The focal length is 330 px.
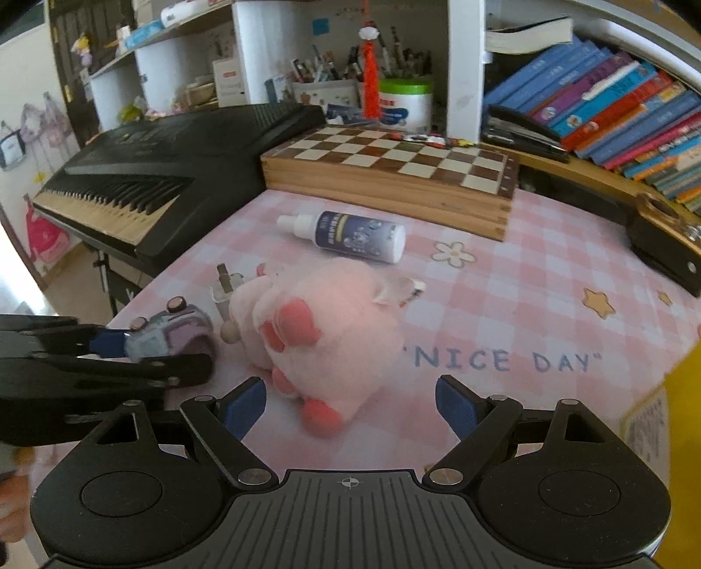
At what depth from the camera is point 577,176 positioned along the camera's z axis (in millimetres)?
332

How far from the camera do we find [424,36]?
473 millimetres

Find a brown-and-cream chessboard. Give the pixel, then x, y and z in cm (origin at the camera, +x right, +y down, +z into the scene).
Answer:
[394, 162], at (4.3, -14.3, 31.0)

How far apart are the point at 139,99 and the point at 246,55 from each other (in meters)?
0.51

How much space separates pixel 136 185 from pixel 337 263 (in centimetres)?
47.4

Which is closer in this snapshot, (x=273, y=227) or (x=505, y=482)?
(x=505, y=482)

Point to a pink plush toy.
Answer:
(324, 324)

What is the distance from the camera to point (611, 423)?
0.15 meters

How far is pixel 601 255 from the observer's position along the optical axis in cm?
26.9

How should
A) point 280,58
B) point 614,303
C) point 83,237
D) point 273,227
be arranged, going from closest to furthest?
point 614,303, point 273,227, point 83,237, point 280,58

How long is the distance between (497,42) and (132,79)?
1215 millimetres

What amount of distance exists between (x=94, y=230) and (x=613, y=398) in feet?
2.09

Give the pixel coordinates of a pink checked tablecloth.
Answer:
(504, 306)

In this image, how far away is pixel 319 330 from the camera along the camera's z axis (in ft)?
0.43

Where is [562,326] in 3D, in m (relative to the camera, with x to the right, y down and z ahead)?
(0.159, 0.018, 0.212)

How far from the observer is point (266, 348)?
0.533 feet

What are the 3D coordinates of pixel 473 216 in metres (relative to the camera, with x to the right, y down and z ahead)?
(0.111, -0.080, 0.280)

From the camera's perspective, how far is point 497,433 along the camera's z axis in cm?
6.9

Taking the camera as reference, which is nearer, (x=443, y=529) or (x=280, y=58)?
(x=443, y=529)

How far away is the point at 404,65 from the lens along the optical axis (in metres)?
0.48
